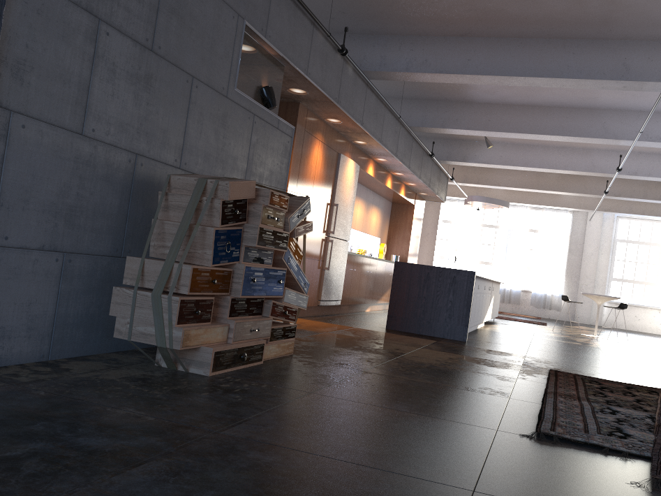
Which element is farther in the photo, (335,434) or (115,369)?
(115,369)

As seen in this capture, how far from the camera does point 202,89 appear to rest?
190 inches

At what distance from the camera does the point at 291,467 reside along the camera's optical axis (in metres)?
2.32

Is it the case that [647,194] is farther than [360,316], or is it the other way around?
[647,194]

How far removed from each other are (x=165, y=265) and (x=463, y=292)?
5.36 metres

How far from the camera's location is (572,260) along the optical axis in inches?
813

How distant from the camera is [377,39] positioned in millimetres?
8419

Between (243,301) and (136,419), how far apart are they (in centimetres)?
173

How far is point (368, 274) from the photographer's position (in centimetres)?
1138

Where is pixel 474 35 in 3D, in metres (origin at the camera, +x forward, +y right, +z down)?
(7.91, 1.85, -2.74)

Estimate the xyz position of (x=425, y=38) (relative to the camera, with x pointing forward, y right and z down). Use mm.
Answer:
(8189, 1261, -2789)

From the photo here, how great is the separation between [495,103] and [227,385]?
28.0 feet

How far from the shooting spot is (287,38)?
19.9 feet

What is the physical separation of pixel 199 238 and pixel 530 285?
746 inches

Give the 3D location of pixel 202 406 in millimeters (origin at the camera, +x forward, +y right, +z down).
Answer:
(3067, -624, 776)

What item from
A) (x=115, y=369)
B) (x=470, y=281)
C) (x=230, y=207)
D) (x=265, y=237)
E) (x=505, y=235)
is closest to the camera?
(x=115, y=369)

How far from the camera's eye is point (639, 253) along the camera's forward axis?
66.3 ft

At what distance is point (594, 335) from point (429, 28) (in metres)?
8.77

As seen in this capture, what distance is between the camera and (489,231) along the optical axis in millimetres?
21780

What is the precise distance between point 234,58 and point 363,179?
6360mm

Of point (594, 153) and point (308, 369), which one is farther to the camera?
point (594, 153)

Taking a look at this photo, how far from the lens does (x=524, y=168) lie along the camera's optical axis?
524 inches

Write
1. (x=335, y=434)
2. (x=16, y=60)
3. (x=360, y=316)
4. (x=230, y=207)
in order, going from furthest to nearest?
(x=360, y=316) → (x=230, y=207) → (x=16, y=60) → (x=335, y=434)
